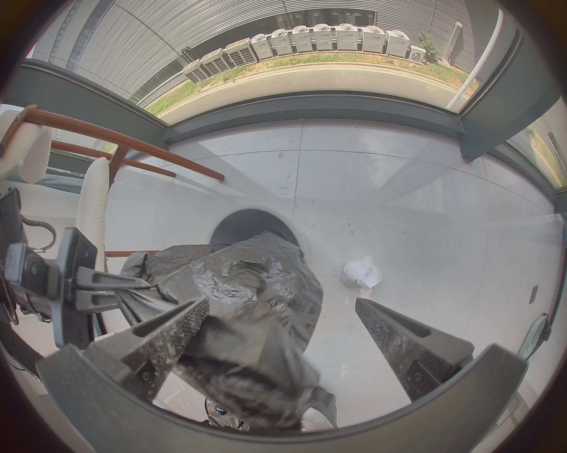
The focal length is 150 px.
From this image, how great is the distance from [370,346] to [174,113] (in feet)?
4.396

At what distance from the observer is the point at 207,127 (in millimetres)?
590

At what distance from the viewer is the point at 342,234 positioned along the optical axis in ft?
1.541

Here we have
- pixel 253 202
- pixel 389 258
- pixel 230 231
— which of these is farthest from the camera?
pixel 253 202

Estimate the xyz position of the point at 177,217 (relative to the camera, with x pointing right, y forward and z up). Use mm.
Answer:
(-518, 670, 49)

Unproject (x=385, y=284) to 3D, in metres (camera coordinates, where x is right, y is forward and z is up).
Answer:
(0.334, 0.425, -0.185)

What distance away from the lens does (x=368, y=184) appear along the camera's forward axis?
450mm

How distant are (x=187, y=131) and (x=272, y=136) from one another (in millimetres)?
458

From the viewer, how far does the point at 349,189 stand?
1.531 ft

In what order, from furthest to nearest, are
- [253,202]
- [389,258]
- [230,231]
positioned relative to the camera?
[253,202], [389,258], [230,231]

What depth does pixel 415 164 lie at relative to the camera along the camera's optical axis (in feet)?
1.318

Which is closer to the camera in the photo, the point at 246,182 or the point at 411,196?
the point at 411,196

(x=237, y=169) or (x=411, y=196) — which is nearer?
(x=411, y=196)

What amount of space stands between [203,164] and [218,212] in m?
0.259

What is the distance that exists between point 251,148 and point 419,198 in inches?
25.25

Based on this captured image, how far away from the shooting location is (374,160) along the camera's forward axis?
1.457 feet

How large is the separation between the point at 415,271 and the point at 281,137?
672mm

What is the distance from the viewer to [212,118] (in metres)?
0.569

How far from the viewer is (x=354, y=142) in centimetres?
46.2

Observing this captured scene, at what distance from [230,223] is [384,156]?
0.523 metres

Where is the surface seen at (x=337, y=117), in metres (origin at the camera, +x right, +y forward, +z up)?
(0.201, 0.467, 0.401)

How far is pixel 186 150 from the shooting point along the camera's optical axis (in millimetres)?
677

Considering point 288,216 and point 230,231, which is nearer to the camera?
point 230,231
